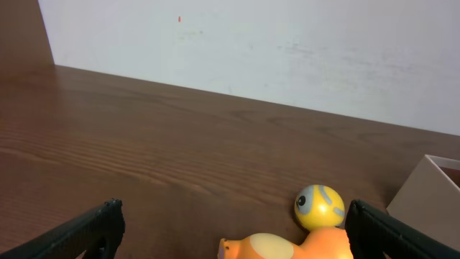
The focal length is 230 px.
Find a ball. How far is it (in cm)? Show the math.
Pixel: (318, 204)
Opposite edges: (295, 210), (343, 202)
Size in the image = sqrt((343 - 295)**2 + (210 - 202)**2) = 49 px
Physical size ~ 5.6 cm
Distance from the camera = focal length * physical size / size in the image = 230 * 5.6 / 49 = 26.3 cm
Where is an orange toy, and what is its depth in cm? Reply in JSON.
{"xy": [326, 244], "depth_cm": 21.3}
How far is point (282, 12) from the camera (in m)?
0.506
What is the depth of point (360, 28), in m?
0.501
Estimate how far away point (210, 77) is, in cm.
60.7
